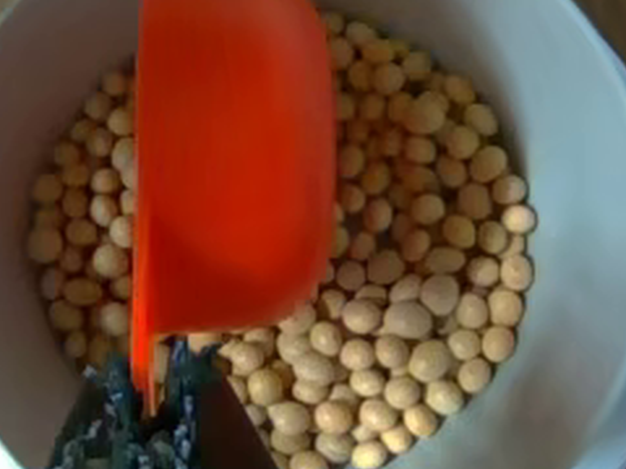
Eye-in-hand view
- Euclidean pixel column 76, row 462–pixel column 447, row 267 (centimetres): 10.5
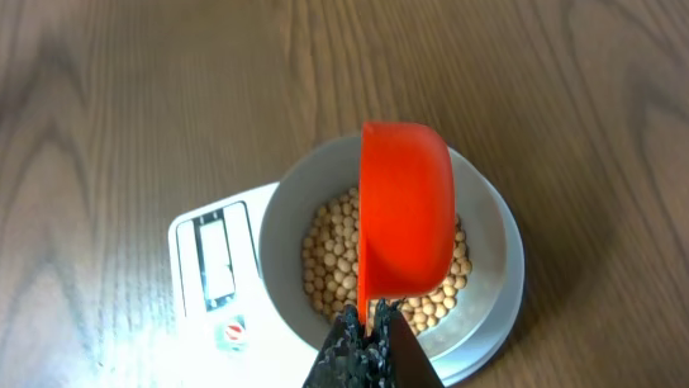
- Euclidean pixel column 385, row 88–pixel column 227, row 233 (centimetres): 16.6
